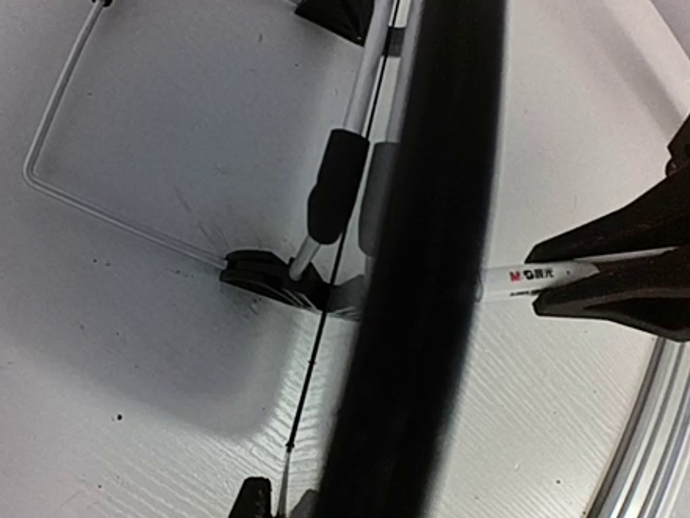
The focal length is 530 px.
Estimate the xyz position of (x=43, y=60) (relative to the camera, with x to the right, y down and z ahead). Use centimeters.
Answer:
(-14.2, -9.3, 21.1)

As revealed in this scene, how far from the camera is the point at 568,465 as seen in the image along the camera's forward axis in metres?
0.329

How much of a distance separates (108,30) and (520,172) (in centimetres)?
26.9

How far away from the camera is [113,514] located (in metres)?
0.199

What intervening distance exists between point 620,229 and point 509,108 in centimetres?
22.1

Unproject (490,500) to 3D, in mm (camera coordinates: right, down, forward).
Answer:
(90, 145, 293)

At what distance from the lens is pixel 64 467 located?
0.633 feet

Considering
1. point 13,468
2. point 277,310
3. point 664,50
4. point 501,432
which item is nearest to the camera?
point 13,468

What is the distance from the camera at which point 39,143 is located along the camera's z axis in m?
0.207

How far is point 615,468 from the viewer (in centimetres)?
35.3

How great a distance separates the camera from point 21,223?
0.654ft

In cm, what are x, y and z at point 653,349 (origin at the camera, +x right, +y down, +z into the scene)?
(26.2, 7.9, 39.9)

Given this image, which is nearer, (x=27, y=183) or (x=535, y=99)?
(x=27, y=183)

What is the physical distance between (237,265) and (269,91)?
3.75 inches

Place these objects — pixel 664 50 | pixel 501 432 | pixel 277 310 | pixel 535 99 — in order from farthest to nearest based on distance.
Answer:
pixel 664 50, pixel 535 99, pixel 501 432, pixel 277 310

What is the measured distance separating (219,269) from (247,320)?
0.087 feet

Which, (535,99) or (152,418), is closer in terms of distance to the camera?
(152,418)

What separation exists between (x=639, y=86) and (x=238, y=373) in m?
0.470

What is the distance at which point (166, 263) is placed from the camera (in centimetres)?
22.8

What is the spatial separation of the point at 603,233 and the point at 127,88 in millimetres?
213

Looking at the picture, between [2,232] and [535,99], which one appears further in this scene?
[535,99]

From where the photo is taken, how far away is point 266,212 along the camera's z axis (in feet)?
0.837

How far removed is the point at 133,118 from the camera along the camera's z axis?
0.754 ft
